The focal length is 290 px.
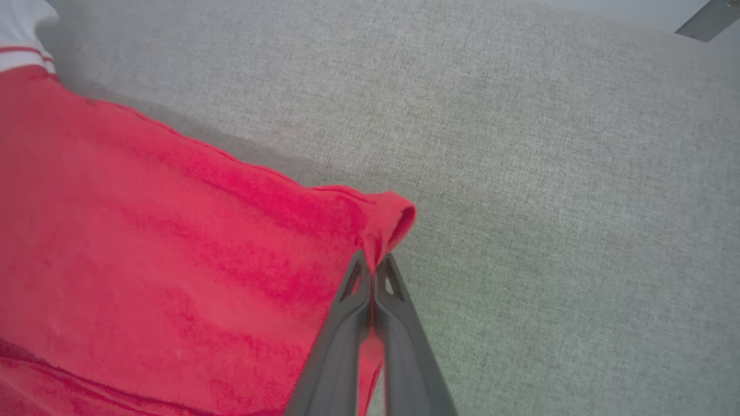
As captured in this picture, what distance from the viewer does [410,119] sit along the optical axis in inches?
6.60

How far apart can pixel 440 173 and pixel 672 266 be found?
128mm

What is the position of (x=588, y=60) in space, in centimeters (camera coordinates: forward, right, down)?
(16.9, 13.3, -10.3)

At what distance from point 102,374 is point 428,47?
0.891 ft

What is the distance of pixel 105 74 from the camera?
0.204m

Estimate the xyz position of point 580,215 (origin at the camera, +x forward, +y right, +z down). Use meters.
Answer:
(0.148, 0.111, -0.007)

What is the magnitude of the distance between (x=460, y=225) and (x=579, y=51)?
136 millimetres

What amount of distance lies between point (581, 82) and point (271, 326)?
0.224m

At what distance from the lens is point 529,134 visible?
0.522 ft

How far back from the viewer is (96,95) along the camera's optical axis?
20.0 cm

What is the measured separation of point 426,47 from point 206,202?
6.46 inches

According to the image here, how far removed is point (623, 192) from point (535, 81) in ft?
0.263

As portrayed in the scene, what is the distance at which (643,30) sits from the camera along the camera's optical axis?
173mm

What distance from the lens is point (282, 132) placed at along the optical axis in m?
0.174

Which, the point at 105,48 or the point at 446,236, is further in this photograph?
the point at 105,48

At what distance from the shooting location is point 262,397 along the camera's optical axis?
5.55 inches

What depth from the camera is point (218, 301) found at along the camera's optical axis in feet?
0.504

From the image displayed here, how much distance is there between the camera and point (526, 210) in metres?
0.151

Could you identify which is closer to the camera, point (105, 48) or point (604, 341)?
point (604, 341)

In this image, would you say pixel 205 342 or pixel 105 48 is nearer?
pixel 205 342

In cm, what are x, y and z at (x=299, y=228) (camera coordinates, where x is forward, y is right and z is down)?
(15.4, -3.8, -0.1)
